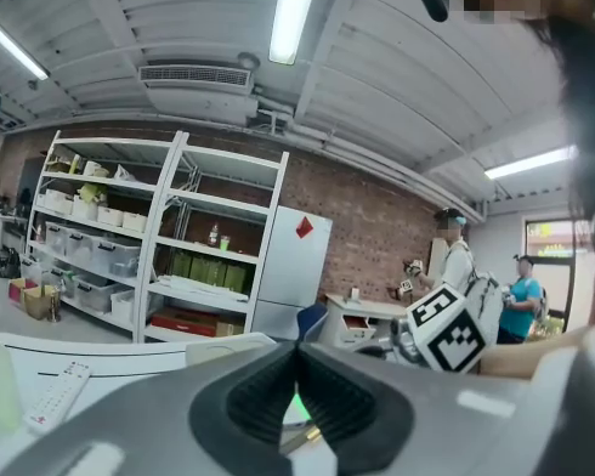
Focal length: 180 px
[INFO] point <323, 318> depth (m): 1.12
[INFO] nearer of point <333, 145> and point <221, 261>: point <221, 261>
[INFO] point <377, 225> to point <221, 261> dist (m): 2.12
[INFO] nearest pick (point <392, 149>, point <379, 100>): point <379, 100>
[INFO] camera-to-point <411, 203> distance (m): 2.74
[INFO] estimated depth of point <377, 225> (m): 2.56
